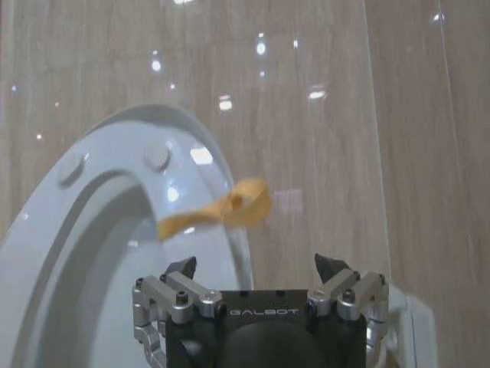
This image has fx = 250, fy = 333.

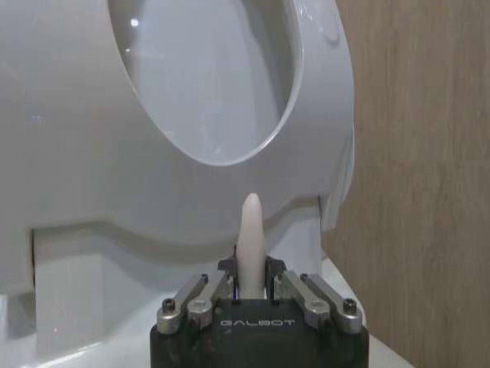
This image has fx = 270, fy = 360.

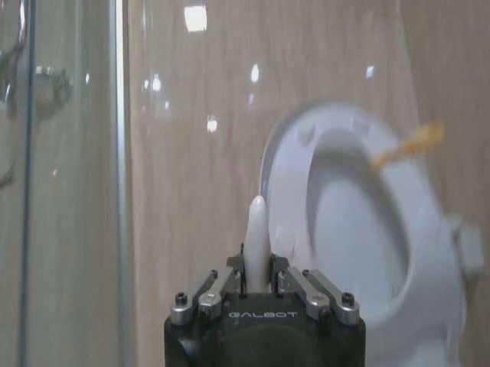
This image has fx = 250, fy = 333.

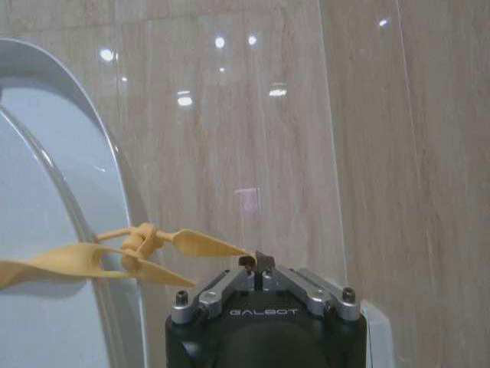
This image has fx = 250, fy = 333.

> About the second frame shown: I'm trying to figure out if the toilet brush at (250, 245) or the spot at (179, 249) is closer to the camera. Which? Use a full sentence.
Weighing the toilet brush at (250, 245) against the spot at (179, 249) for camera distance, the nearer is the toilet brush at (250, 245).
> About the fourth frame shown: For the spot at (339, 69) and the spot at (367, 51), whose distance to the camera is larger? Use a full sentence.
Between the spot at (367, 51) and the spot at (339, 69), the one that lies farther from the camera is the spot at (339, 69).
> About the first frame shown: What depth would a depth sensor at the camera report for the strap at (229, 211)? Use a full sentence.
The estimated depth of the strap at (229, 211) from the camera is 283 mm.
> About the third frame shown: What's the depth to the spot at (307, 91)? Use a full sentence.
The distance between the camera and the spot at (307, 91) comes out to 932 mm.
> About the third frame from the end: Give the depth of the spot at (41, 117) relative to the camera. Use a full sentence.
The picture puts the spot at (41, 117) at a depth of 177 mm.
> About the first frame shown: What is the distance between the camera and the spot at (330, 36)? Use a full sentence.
The picture puts the spot at (330, 36) at a depth of 650 mm.
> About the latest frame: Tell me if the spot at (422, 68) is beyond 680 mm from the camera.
nope
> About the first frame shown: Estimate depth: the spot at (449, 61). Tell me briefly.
The spot at (449, 61) sits 370 mm from the camera.
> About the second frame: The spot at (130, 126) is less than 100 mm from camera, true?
nope
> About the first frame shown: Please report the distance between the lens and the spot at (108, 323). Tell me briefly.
The camera depth at the spot at (108, 323) is 363 mm.
